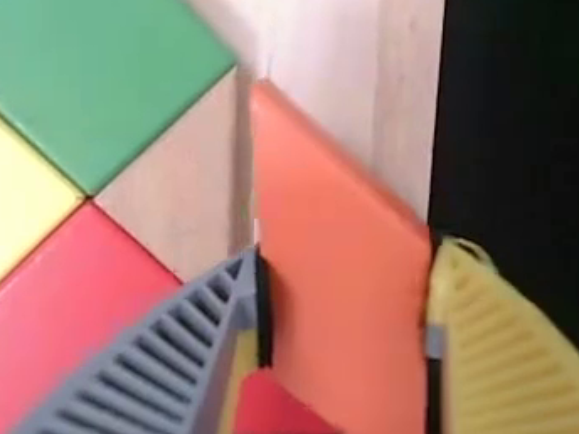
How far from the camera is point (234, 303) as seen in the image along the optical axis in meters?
0.114

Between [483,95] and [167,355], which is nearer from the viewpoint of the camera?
[167,355]

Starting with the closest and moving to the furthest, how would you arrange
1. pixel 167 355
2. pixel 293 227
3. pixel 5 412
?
pixel 167 355
pixel 293 227
pixel 5 412

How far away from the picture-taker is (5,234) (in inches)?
5.39

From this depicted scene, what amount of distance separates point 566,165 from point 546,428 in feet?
0.239

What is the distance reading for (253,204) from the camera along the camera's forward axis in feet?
0.462

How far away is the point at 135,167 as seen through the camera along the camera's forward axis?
0.136m

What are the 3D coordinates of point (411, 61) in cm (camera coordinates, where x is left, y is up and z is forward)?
(-2.2, 2.8, 13.6)

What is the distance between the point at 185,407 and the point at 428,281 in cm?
4.8

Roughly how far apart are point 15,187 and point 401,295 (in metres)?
0.068

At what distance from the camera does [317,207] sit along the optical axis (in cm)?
12.4

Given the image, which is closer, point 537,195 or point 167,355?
point 167,355

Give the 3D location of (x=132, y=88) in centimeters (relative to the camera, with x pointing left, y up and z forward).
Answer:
(2.7, 2.2, 12.9)

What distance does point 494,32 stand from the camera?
5.48 inches

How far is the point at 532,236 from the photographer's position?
0.152 metres

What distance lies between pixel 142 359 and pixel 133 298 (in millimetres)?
42

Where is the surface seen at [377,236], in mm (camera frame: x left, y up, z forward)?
(-14, -3, 123)

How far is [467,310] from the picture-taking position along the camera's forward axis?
111mm

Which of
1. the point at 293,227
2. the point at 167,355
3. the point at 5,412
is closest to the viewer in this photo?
the point at 167,355

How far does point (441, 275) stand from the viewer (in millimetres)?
119

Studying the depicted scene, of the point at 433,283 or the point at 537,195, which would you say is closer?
the point at 433,283

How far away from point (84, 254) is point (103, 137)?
0.072 ft

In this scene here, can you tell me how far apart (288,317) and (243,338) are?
1.7 centimetres
